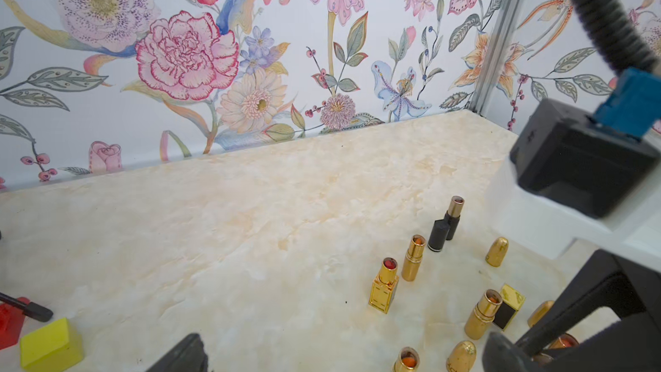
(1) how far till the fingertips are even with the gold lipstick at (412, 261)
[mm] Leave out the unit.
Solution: 202
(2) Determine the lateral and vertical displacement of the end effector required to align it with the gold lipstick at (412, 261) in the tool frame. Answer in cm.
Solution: right: 8.0; down: 13.7
